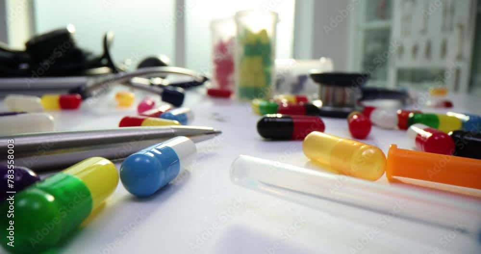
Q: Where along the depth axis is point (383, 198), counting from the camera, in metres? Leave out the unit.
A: 0.094
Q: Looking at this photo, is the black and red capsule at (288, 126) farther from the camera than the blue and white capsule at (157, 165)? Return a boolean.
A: True
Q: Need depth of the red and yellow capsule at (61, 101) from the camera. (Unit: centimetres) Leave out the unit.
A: 21.4
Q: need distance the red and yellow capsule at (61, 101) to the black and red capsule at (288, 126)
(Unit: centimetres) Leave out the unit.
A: 11.9
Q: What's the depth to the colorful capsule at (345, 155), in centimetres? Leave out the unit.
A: 11.2
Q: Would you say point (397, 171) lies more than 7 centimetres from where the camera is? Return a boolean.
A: True
